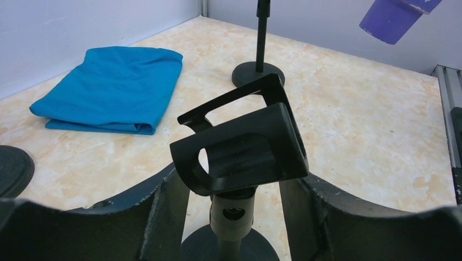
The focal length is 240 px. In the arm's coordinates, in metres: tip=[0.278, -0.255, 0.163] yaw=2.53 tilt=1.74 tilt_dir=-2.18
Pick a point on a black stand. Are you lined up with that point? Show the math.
Black stand: at (249, 70)
Where the gripper would land if lowered straight down: (232, 256)
Offset right in the image ≈ 0.034 m
Offset up in the image ≈ 0.360 m
Image right, in the arm's axes = (cos(yaw), sin(yaw)) = (cos(2.53), sin(2.53)) = (-0.819, 0.574)
Image up, in the arm's axes = (-sin(yaw), cos(yaw)) = (-0.574, -0.819)
Move = offset right × image right + offset up × image up = 0.034 × (-0.819, 0.574) + 0.360 × (-0.574, -0.819) = (-0.234, -0.275) m
Target = tip + move = (0.278, -0.255) + (-0.234, -0.275) = (0.044, -0.530) m
Distance to move = √((-0.234)² + (-0.275)²) = 0.361 m
Lined up (within 0.02 m)? 0.361 ≥ 0.02, so no
